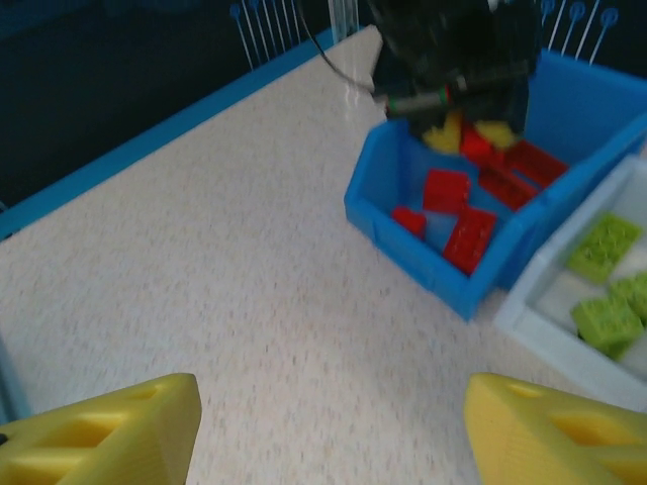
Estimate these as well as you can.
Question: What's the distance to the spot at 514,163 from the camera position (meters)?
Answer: approximately 0.43 meters

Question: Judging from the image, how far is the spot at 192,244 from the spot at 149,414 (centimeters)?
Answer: approximately 39 centimeters

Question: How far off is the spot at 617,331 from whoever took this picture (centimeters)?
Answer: approximately 27 centimeters

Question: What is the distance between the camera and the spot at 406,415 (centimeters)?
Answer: approximately 30 centimeters

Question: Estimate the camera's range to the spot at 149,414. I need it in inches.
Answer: approximately 3 inches

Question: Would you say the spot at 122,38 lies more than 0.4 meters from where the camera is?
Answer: yes

